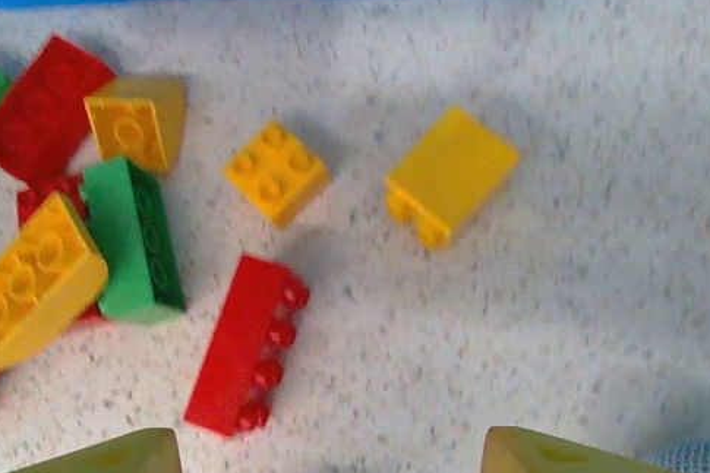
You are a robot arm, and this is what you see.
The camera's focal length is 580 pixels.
Which is safer from a crop that removes the bottom part of the photo, the yellow lego at column 44, row 281 or the red lego at column 242, row 366? Answer: The yellow lego.
Which of the image's two halves, left or right, should you print if you want the red lego at column 242, row 366 out of the print? Answer: Right.
True or false: from the camera, it is false that the yellow lego at column 44, row 281 is left of the red lego at column 242, row 366? Answer: False.
If the photo is rotated 180 degrees, on which side of the yellow lego at column 44, row 281 does the yellow brick at column 275, row 172 appear, left or right? Answer: Left.
Compared with the red lego at column 242, row 366, does the yellow brick at column 275, row 172 have more room between it and the photo's top edge? Answer: No.
